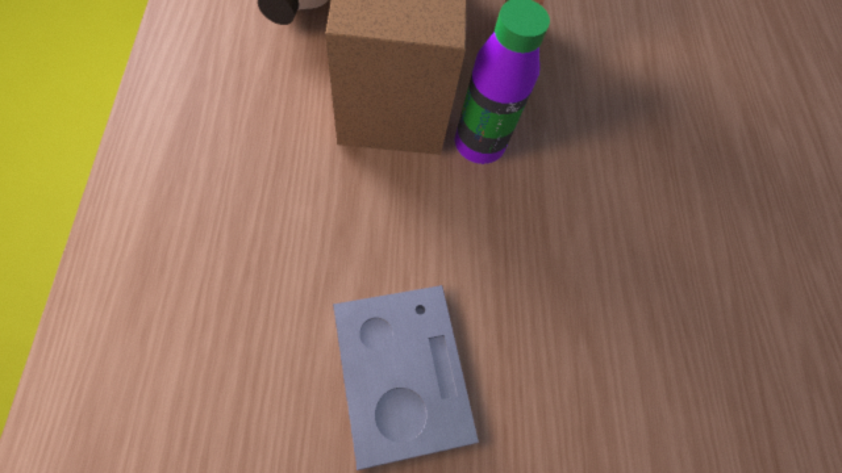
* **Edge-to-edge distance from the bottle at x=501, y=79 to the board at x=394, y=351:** 0.112 m
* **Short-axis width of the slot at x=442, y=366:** 0.011 m
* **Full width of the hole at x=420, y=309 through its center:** 0.007 m
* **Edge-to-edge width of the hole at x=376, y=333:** 0.022 m
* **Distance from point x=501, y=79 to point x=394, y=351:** 0.188 m
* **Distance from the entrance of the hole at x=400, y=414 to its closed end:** 0.005 m
